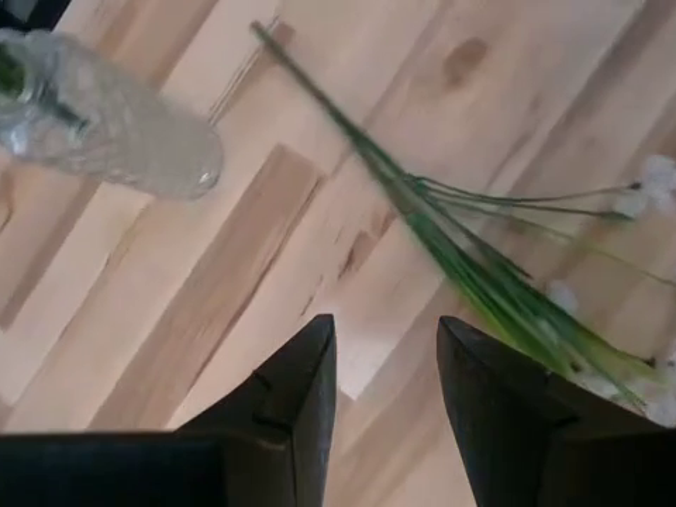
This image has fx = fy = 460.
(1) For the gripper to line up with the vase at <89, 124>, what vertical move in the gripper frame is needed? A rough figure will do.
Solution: A correction of 4 cm up.
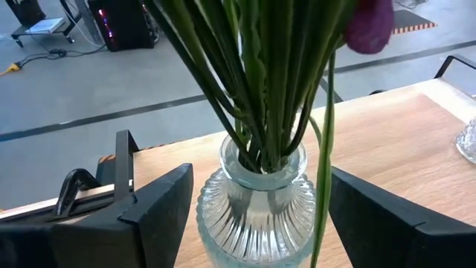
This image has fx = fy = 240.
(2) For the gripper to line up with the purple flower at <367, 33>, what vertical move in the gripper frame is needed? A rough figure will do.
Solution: A correction of 6 cm up.
